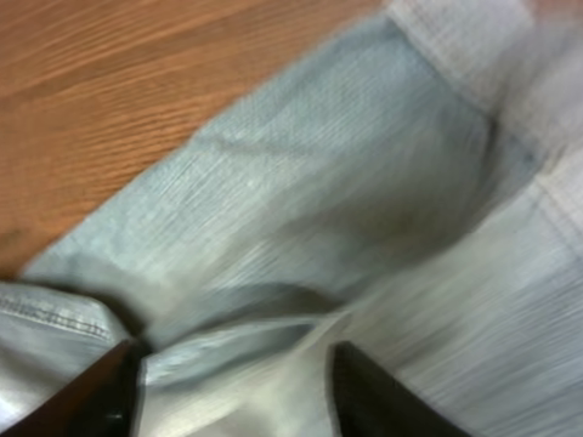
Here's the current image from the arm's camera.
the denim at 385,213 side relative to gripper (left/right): right
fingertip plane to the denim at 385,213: 0.097m
